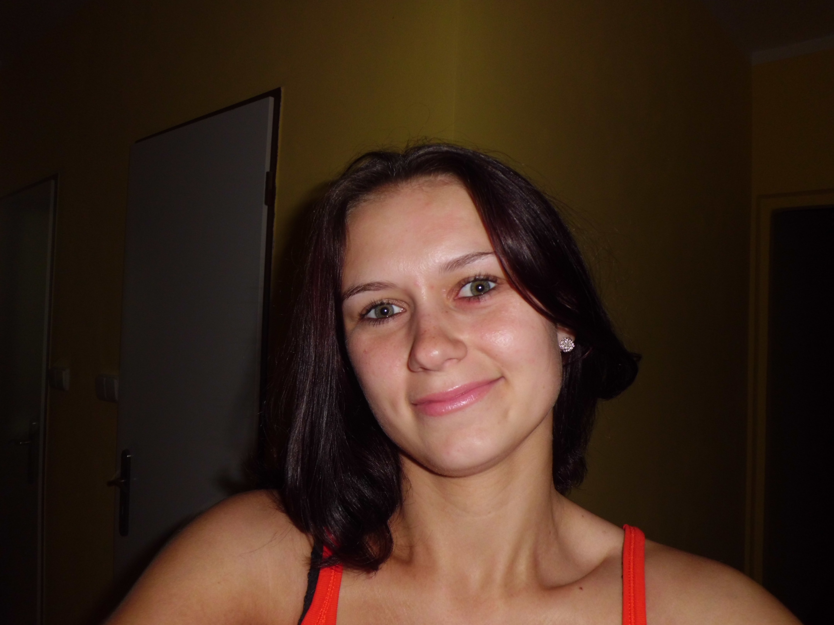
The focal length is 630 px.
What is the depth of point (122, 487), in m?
1.683
